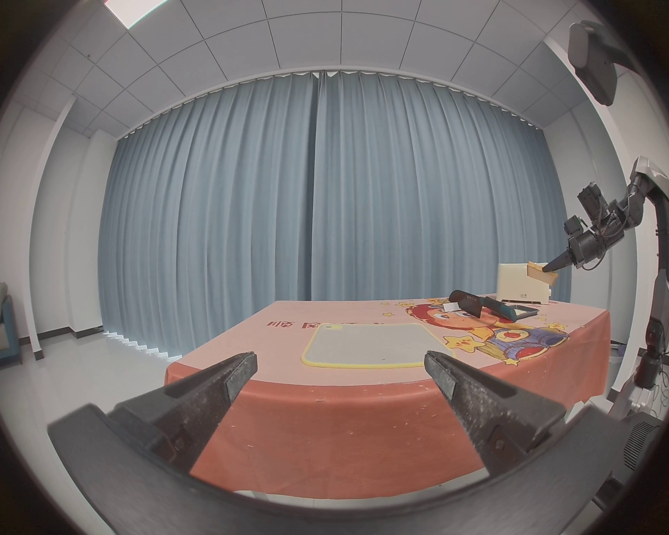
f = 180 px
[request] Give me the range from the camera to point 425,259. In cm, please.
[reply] Approx. 124.6 cm
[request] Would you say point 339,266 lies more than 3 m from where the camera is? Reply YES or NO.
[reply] NO
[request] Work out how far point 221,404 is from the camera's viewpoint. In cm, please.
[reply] Approx. 6.1 cm
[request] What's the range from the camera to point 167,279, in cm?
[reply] Approx. 128.9 cm
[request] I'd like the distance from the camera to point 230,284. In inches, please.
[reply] Approx. 50.8 in
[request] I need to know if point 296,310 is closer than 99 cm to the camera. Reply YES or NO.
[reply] YES
